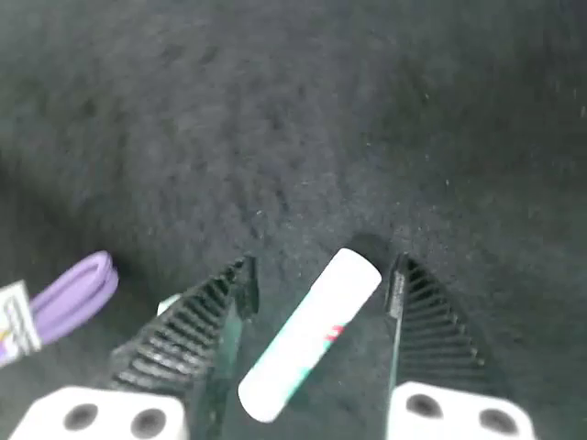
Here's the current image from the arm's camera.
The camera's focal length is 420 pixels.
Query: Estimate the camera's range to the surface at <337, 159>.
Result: Approx. 0.173 m
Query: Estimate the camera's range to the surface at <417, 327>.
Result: Approx. 0.098 m
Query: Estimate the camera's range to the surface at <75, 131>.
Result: Approx. 0.203 m
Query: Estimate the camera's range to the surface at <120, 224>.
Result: Approx. 0.209 m
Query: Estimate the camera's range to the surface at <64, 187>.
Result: Approx. 0.213 m
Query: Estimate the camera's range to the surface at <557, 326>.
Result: Approx. 0.161 m
